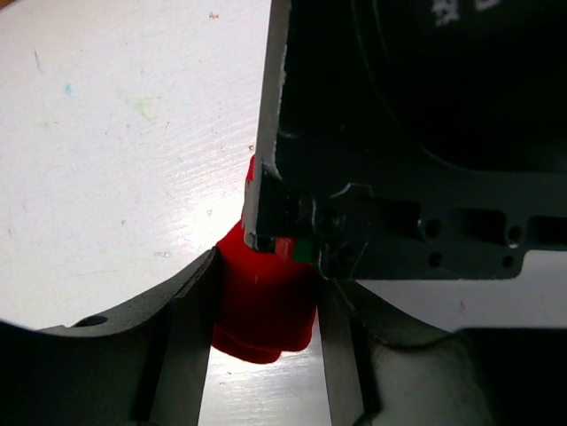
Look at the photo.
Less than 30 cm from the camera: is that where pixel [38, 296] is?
Yes.

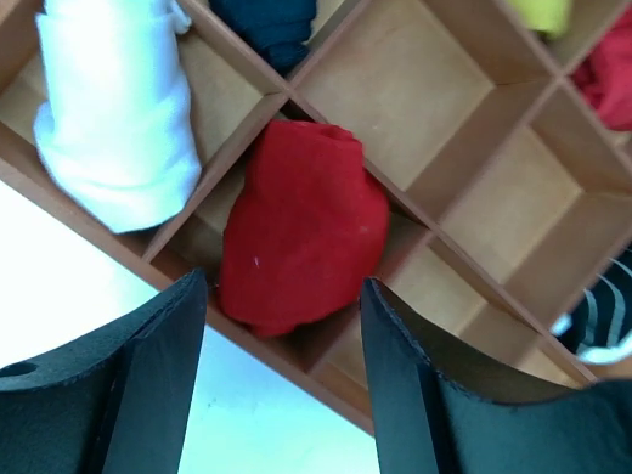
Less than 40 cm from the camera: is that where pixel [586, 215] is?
Yes.

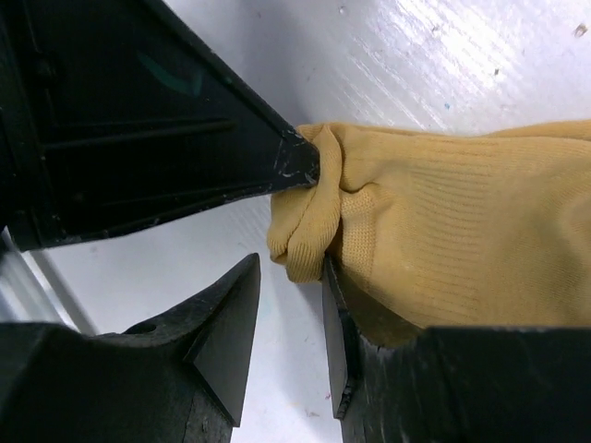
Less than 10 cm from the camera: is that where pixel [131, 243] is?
No.

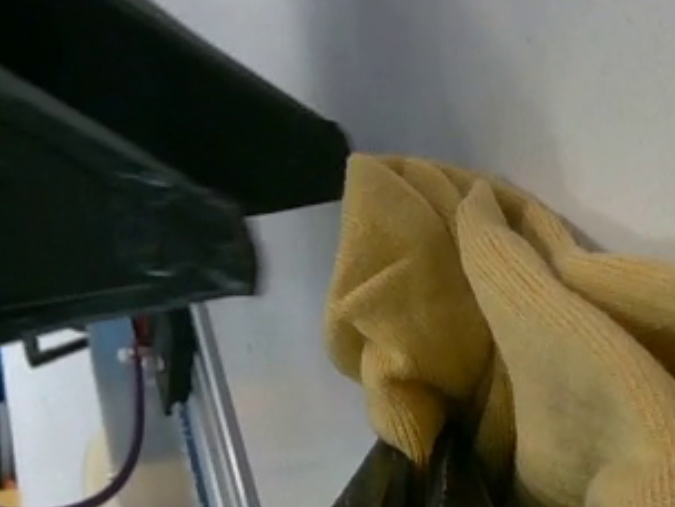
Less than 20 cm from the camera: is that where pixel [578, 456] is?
Yes.

